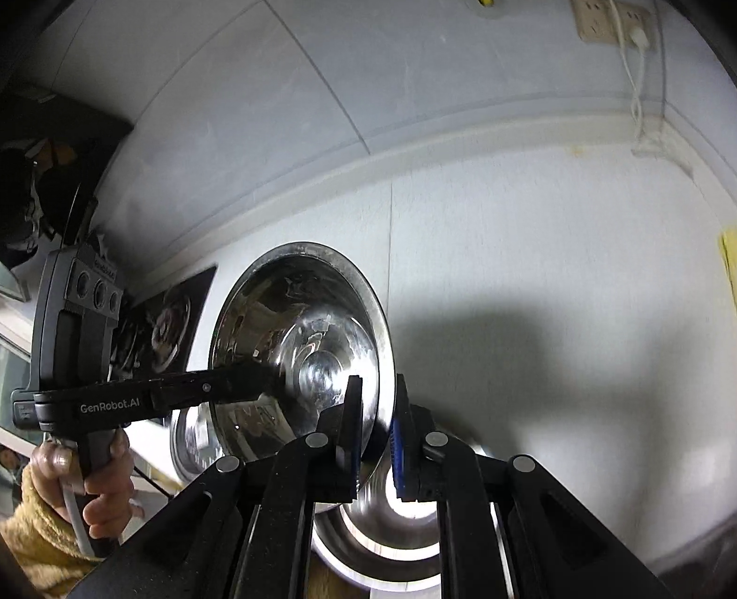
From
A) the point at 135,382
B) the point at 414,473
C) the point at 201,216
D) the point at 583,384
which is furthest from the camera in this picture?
the point at 201,216

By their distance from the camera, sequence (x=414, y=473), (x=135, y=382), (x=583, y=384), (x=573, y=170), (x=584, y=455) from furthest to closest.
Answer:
(x=573, y=170)
(x=583, y=384)
(x=584, y=455)
(x=135, y=382)
(x=414, y=473)

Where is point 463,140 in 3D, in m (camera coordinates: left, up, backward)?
(-0.147, 0.248, -0.384)

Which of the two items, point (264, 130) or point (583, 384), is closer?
point (583, 384)

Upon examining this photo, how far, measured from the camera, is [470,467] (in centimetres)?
6.2

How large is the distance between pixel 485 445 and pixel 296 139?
19.88 inches

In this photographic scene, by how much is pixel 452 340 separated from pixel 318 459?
0.239m

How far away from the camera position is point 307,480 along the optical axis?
0.202ft

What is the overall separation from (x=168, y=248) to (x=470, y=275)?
824mm

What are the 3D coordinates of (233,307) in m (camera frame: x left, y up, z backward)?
(0.083, -0.005, -0.165)

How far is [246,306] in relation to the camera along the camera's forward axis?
0.166 metres

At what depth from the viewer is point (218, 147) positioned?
1.405ft

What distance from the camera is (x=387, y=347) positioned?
0.104 metres

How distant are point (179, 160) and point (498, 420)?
67.3cm

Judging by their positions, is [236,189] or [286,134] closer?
[286,134]

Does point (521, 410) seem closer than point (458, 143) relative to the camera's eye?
Yes

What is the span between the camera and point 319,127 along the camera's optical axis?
15.87 inches

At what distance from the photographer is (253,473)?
0.068m

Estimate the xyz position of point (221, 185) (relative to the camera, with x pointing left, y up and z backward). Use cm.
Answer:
(30.4, 23.9, -51.1)

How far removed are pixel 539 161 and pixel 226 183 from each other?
1.872ft

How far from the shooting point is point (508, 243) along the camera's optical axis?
0.310 metres

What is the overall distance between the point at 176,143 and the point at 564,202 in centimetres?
65.5

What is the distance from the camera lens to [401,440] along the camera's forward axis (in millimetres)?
78
